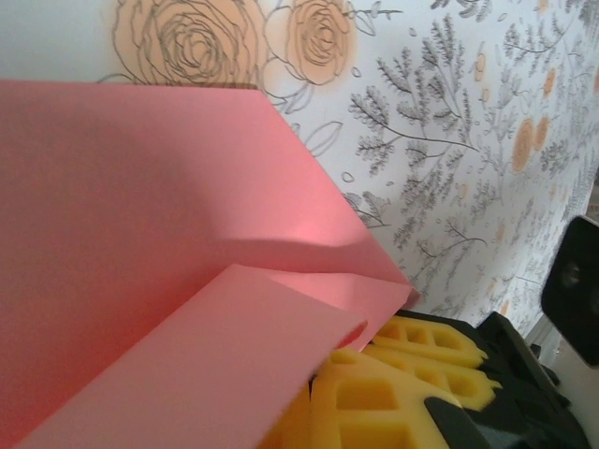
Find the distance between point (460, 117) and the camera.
0.189 metres.

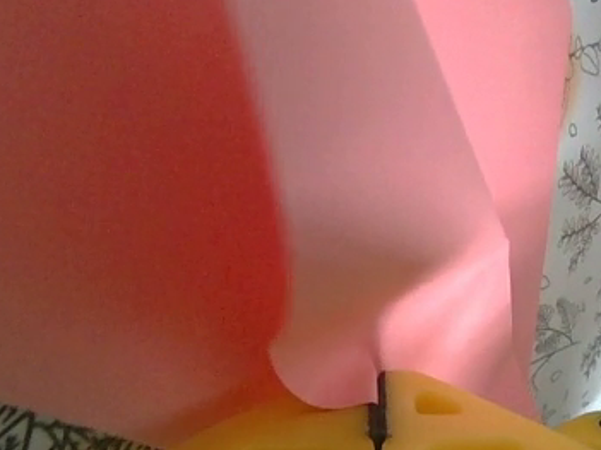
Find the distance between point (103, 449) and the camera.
0.081 metres.

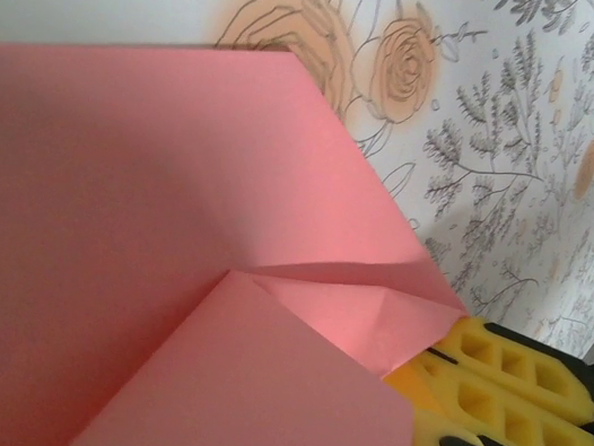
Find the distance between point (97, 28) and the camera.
0.063 metres.

